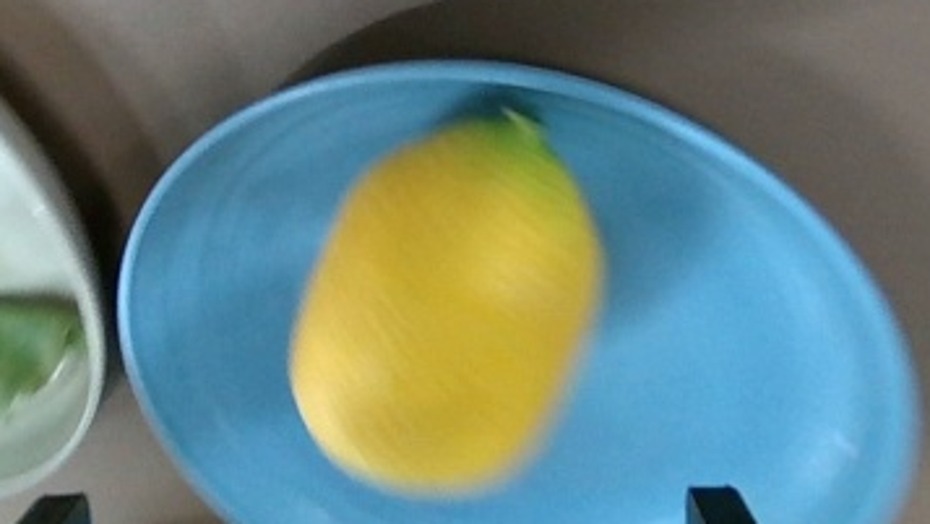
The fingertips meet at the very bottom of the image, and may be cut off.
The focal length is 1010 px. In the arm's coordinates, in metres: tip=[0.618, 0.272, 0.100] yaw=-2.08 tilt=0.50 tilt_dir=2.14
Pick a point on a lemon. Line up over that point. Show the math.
Lemon: pixel (449, 303)
Spot straight below the gripper: (449, 349)
Gap right in the picture: about -0.001 m
Gap up in the picture: about 0.008 m
Picture right, in the arm's axes = (cos(yaw), sin(yaw)) = (cos(-2.08), sin(-2.08)) = (-0.487, -0.873)
Picture up, in the arm's axes = (-sin(yaw), cos(yaw)) = (0.873, -0.487)
Move = gap right * picture right + gap up * picture up = -0.001 * (-0.487, -0.873) + 0.008 * (0.873, -0.487) = (0.007, -0.003) m
Target = tip + move = (0.618, 0.272) + (0.007, -0.003) = (0.625, 0.269) m
Length of the move = sqrt(0.007^2 + (-0.003)^2) = 0.008 m
Lined up already (within 0.02 m)? 0.008 < 0.02, so yes
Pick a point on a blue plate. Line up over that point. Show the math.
Blue plate: pixel (767, 397)
Spot straight below the gripper: (449, 349)
Gap right in the picture: about 0.068 m
Gap up in the picture: about -0.055 m
Picture right, in the arm's axes = (cos(yaw), sin(yaw)) = (cos(-2.08), sin(-2.08)) = (-0.487, -0.873)
Picture up, in the arm's axes = (-sin(yaw), cos(yaw)) = (0.873, -0.487)
Move = gap right * picture right + gap up * picture up = 0.068 * (-0.487, -0.873) + (-0.055) * (0.873, -0.487) = (-0.081, -0.033) m
Target = tip + move = (0.618, 0.272) + (-0.081, -0.033) = (0.537, 0.239) m
Length of the move = sqrt((-0.081)^2 + (-0.033)^2) = 0.087 m
Lined up already (within 0.02 m)? 0.087 >= 0.02, so no
